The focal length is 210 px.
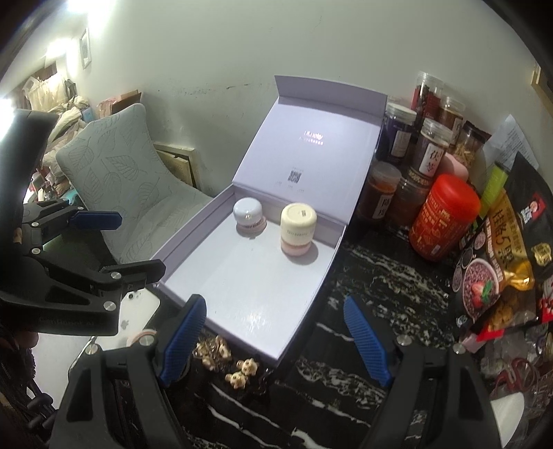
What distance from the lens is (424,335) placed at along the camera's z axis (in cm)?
25.7

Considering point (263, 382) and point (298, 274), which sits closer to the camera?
point (263, 382)

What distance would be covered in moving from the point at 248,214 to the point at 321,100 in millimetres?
272

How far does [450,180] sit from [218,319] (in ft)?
1.446

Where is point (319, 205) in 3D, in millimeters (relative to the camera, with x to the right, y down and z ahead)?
(64, -52, 343)

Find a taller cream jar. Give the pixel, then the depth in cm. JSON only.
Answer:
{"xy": [298, 228], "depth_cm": 30.5}

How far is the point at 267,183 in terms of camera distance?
37.1 centimetres

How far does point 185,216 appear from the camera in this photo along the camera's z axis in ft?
2.509

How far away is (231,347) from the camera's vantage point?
0.245 meters

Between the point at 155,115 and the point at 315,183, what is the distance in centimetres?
79.6

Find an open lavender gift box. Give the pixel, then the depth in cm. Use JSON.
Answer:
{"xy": [193, 238], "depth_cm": 35.0}

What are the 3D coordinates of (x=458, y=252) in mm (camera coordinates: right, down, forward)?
(372, 31, 330)

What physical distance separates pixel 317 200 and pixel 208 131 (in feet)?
1.748

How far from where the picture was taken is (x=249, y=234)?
1.260ft

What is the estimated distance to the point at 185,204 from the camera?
806mm

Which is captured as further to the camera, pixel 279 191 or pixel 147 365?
pixel 279 191

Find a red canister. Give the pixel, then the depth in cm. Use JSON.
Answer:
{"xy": [444, 217], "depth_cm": 28.3}

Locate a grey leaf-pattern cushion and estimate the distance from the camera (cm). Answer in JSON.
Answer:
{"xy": [128, 176], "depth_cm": 61.6}

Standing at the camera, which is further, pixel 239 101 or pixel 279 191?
pixel 239 101

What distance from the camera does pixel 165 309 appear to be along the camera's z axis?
27.7 cm

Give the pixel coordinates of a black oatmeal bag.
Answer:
[501, 248]

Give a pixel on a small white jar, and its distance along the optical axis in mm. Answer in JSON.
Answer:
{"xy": [248, 215], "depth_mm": 353}

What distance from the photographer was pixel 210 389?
8.28 inches
